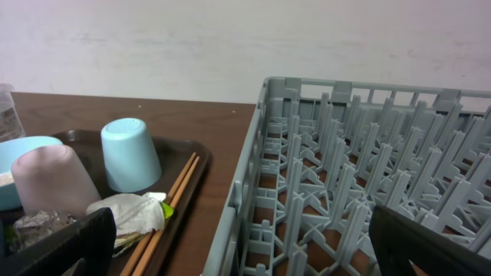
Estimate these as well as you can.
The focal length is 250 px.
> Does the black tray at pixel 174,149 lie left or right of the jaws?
Left
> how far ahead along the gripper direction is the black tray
31 centimeters
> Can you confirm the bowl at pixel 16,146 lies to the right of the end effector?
Nope
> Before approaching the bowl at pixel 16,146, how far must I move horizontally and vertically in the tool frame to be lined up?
32 centimeters left / 9 centimeters down
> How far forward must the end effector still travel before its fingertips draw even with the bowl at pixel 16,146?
24 centimeters
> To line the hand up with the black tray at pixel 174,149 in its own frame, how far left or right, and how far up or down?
12 centimeters left / 13 centimeters down
